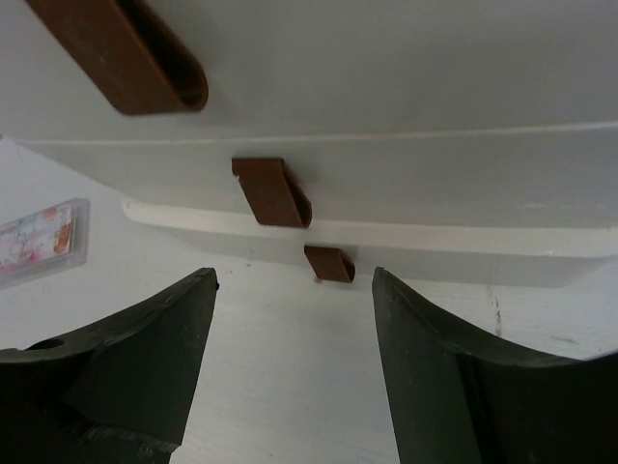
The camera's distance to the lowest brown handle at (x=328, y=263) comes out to 19.9 centimetres.
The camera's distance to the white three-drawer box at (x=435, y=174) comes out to 11.8 centimetres.
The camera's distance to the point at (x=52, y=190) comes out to 38.2 centimetres.
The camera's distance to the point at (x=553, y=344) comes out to 19.8 centimetres.
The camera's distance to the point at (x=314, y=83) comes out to 8.6 centimetres.
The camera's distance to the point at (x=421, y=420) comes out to 8.9 centimetres.
